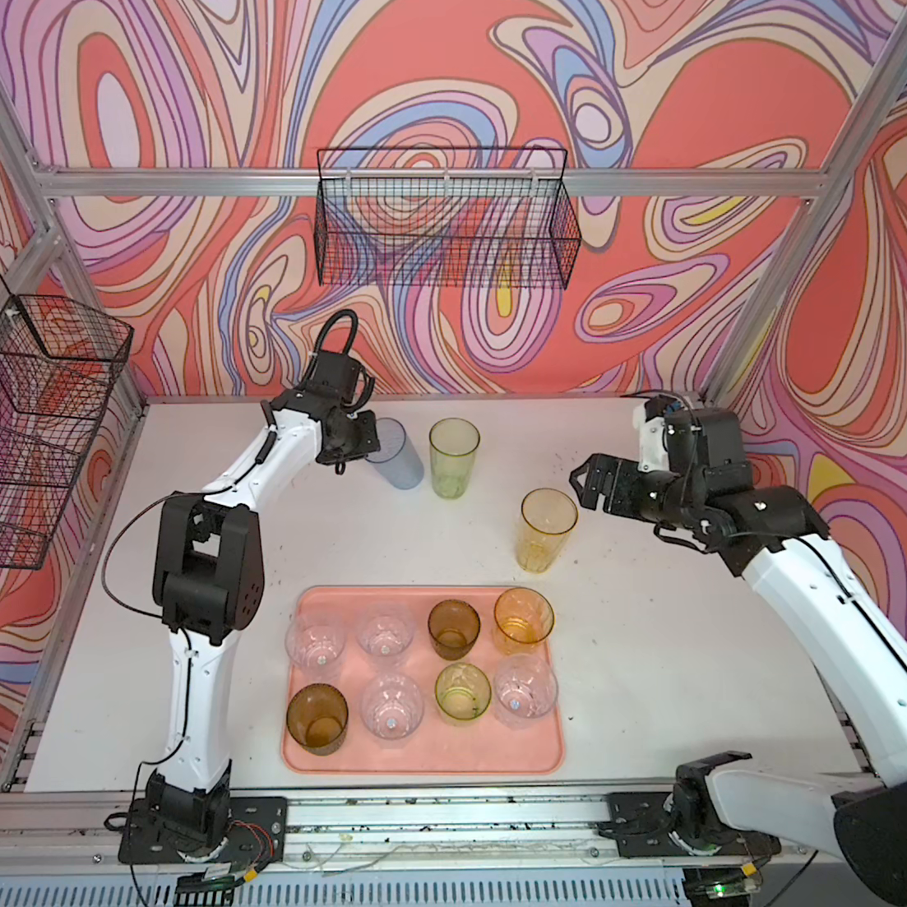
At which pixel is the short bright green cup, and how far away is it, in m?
(462, 683), 0.846 m
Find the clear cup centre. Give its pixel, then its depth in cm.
(526, 691), 85.3 cm
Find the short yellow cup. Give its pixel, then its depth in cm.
(523, 618), 91.7 cm
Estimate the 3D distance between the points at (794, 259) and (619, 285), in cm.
27.7
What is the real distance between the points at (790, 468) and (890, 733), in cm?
70.7
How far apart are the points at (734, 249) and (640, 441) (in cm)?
54.7
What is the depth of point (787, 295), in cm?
103.8
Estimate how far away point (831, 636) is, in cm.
46.0
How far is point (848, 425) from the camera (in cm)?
88.9
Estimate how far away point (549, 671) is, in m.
0.887
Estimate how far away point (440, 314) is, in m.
1.131
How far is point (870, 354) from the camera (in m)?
0.847
